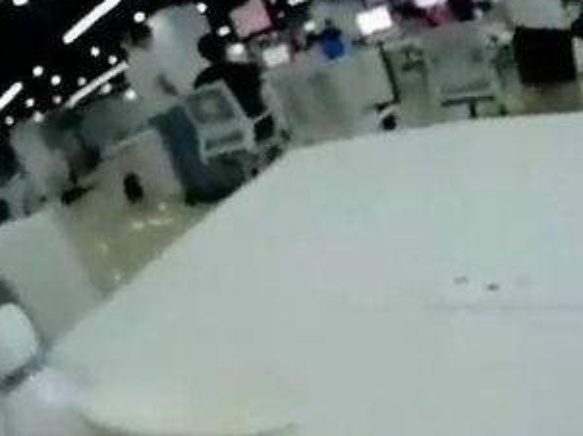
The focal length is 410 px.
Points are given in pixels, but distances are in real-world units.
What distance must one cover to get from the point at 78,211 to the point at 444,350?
5.041 metres

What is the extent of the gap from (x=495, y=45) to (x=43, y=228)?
3057 mm

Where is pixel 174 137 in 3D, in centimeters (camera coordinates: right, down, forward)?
(-95.7, -69.4, 332.5)

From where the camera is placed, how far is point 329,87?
325.8 centimetres

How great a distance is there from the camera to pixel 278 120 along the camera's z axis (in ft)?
10.360

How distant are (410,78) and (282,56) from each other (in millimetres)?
1092

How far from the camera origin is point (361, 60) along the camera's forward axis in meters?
3.284

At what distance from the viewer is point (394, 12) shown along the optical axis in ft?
9.552

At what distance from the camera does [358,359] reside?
0.311 meters

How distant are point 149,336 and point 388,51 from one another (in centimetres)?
323.9

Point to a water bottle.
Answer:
[2,344]

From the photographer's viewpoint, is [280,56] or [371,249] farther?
[280,56]

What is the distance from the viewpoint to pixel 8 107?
4.046 meters

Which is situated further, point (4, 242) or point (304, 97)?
point (304, 97)

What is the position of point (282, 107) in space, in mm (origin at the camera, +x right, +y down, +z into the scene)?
(-43, -890, 3222)

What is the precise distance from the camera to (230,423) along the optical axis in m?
0.080

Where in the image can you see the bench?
(572, 261)

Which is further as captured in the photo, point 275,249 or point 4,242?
point 4,242

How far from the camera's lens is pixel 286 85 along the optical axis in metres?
3.189
